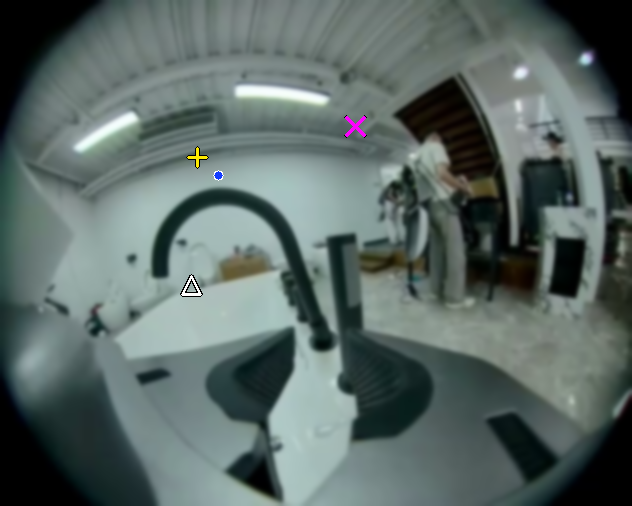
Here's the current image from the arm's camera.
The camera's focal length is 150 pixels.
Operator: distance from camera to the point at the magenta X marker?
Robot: 2.99 m
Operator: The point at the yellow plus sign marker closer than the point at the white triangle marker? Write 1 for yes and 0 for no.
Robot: 0
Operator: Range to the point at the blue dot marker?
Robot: 2.60 m
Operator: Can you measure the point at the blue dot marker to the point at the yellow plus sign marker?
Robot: 0.65 m
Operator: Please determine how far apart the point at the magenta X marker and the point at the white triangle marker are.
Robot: 4.76 m
